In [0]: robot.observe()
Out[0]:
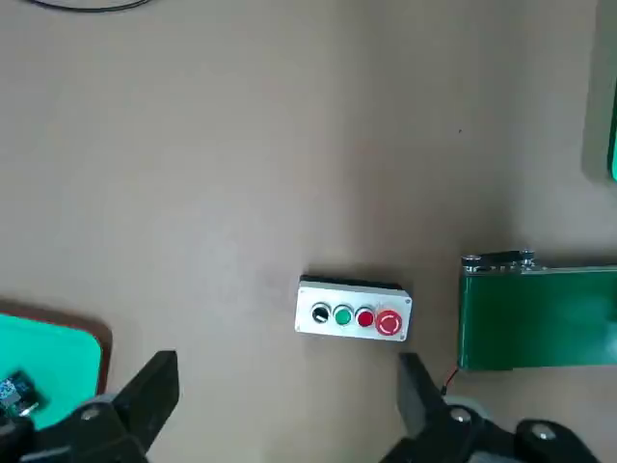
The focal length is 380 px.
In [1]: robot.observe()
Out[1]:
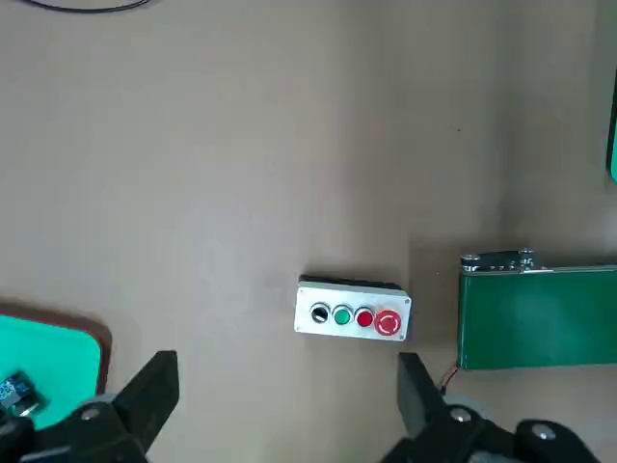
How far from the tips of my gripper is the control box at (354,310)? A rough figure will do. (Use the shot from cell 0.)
approximately 409 mm
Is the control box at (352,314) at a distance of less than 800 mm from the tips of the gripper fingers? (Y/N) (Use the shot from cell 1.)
Y
